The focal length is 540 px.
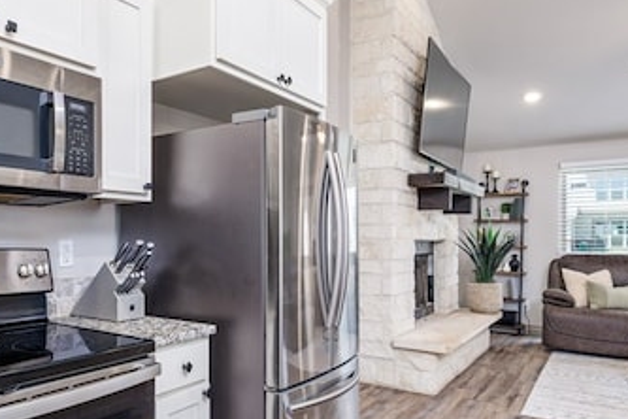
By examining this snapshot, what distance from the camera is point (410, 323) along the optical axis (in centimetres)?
476

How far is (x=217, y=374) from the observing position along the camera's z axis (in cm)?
200

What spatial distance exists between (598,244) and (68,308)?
23.5 ft

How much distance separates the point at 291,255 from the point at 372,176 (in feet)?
8.44

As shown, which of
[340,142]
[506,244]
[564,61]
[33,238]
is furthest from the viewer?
[506,244]

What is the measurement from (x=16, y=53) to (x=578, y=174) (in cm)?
746

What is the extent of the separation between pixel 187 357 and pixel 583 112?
6.33 meters

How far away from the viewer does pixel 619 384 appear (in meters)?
4.95

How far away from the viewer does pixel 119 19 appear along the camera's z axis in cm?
196

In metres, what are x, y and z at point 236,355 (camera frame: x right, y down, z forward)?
(-0.30, 0.55, 1.97)

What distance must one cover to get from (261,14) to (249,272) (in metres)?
1.18

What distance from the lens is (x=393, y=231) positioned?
439 cm

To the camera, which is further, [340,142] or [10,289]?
[340,142]

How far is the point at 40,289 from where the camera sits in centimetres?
181

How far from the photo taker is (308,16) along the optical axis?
9.33ft

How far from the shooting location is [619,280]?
22.4ft

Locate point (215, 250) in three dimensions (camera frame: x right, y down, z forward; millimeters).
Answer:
(-386, 157, 2020)

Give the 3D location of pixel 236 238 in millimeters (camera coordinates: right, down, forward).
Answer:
(-299, 111, 1978)

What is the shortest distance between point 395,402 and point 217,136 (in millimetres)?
2790

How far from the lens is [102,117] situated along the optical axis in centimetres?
181

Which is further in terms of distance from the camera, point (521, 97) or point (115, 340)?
point (521, 97)

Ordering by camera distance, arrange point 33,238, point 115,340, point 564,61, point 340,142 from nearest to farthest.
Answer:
point 115,340 < point 33,238 < point 340,142 < point 564,61

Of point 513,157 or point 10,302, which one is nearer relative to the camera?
point 10,302
